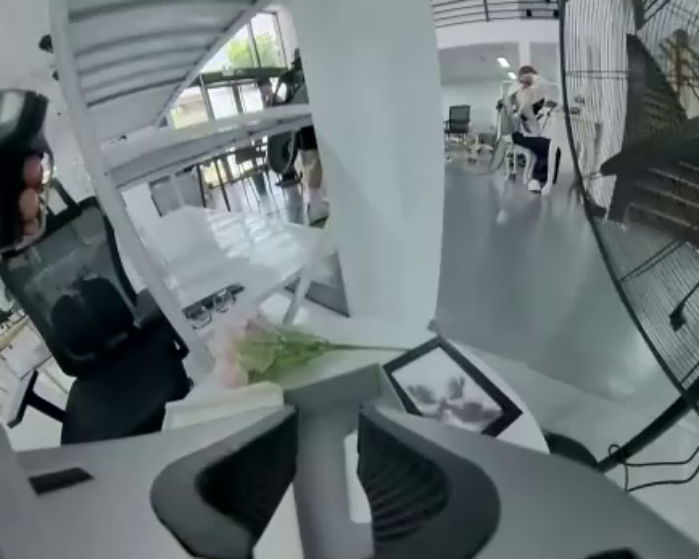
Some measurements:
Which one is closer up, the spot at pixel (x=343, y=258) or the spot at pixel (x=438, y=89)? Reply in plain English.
The spot at pixel (x=438, y=89) is nearer.
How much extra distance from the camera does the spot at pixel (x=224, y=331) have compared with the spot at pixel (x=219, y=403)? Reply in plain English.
Depth difference is 0.077 meters.
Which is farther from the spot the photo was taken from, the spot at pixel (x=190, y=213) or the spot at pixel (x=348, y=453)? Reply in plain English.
The spot at pixel (x=190, y=213) is the more distant one.
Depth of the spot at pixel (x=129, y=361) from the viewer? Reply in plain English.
Its depth is about 0.669 meters.
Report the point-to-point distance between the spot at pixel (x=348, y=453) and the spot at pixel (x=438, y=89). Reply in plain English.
Approximately 0.703 meters.
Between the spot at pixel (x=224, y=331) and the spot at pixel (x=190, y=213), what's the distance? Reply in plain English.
My estimate is 1.711 meters.
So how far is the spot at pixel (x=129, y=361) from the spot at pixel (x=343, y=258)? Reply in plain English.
Estimated: 0.871 meters.
